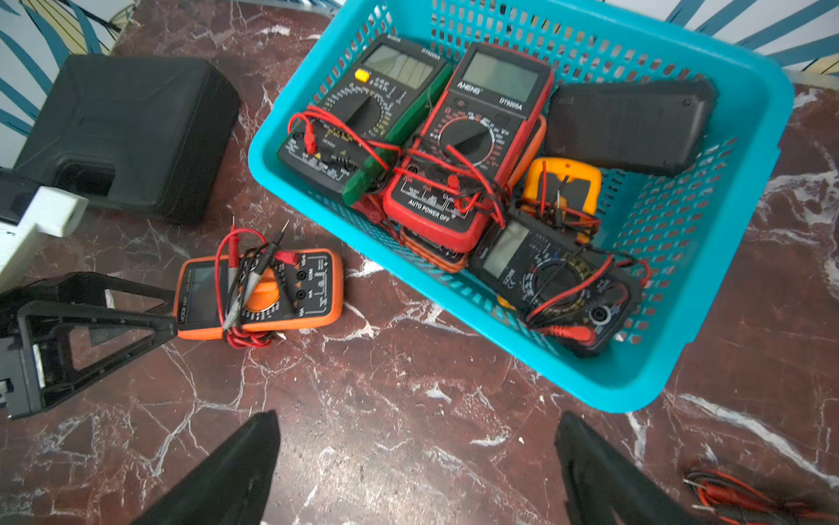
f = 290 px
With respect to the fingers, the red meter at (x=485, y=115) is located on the right.
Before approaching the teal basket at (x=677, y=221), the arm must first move 0.202 meters right and 0.011 meters up.
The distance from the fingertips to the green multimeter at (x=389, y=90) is 0.257 meters.
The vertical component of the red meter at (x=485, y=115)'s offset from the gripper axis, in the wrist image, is 0.077 meters up.
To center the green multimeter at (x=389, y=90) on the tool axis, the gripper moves 0.023 meters left and 0.096 meters up.
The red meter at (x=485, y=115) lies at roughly 0.260 meters from the camera.
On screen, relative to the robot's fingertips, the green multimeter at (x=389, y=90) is higher.
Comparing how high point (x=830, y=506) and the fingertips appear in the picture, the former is lower.
